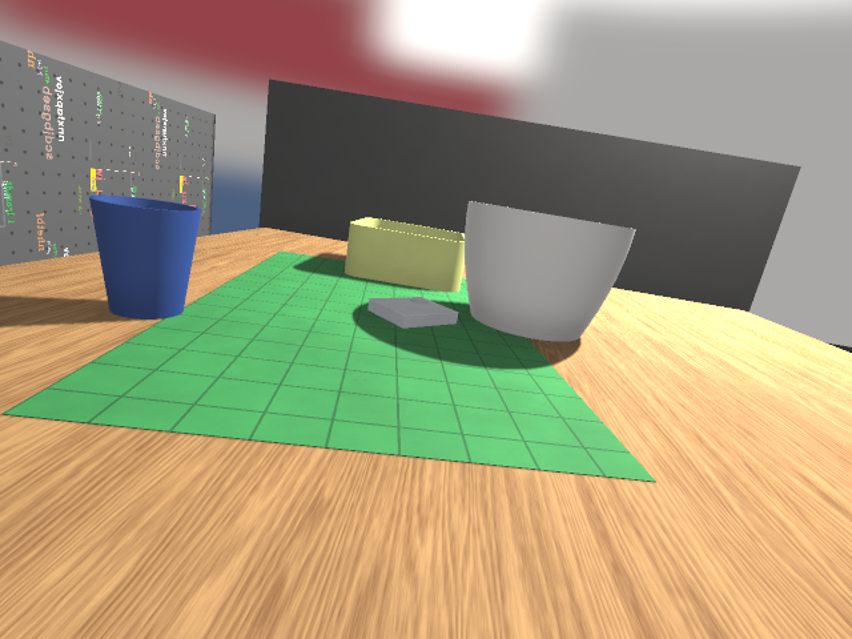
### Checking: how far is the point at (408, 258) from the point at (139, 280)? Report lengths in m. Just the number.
0.355

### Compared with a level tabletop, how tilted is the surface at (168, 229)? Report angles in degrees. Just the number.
83

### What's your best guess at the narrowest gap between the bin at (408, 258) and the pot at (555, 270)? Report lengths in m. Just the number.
0.052

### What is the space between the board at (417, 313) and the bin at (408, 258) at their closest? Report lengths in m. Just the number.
0.115

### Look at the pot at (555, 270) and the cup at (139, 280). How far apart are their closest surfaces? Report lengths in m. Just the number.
0.258

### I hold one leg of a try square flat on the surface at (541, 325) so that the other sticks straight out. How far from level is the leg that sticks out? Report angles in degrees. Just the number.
19

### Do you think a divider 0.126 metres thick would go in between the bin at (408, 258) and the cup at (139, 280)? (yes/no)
yes

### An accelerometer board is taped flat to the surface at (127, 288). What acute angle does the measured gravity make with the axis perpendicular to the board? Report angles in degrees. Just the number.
82

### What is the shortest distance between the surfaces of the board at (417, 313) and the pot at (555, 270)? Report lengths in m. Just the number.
0.030

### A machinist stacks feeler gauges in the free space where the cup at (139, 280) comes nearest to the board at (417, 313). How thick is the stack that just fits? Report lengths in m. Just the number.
0.171

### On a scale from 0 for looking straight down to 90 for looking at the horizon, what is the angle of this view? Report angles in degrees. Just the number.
75

